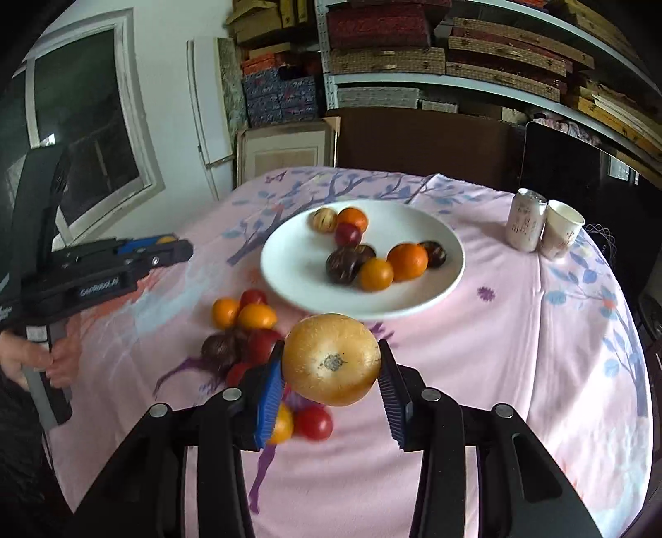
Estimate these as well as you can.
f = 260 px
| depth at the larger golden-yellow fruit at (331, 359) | 101 millimeters |
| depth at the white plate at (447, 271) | 275 millimeters |
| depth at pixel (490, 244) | 340 millimeters |
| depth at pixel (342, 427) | 180 millimeters |
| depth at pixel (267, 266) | 291 millimeters |
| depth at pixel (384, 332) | 245 millimeters |
